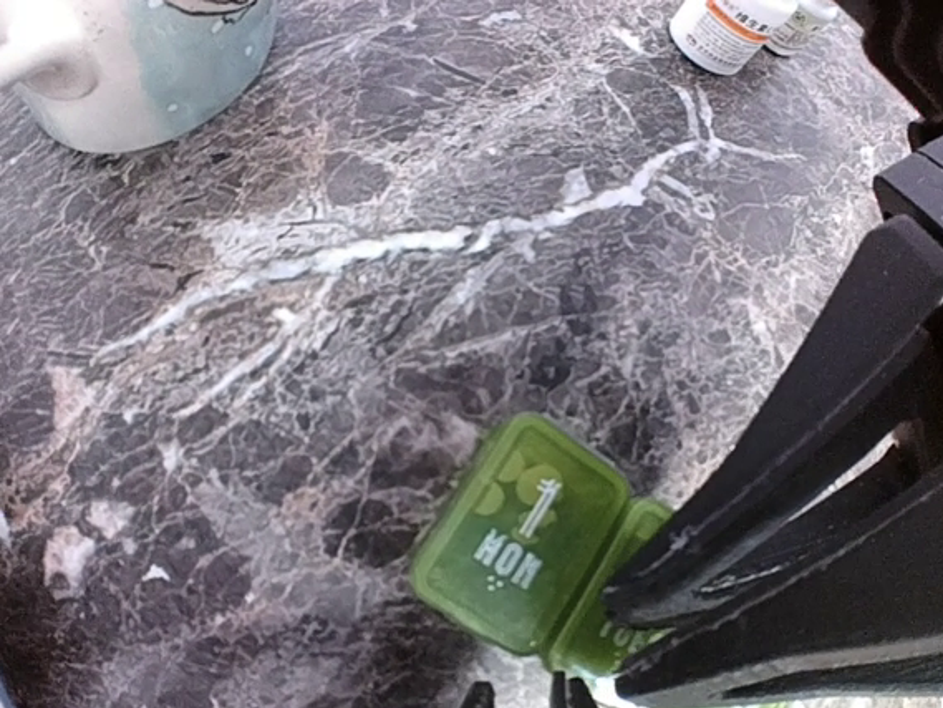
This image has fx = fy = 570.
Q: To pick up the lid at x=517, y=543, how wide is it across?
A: Looks like 0.029 m.
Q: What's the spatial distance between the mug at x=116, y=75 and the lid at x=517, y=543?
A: My estimate is 0.126 m.
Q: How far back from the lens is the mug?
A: The camera is 0.085 m from the mug.
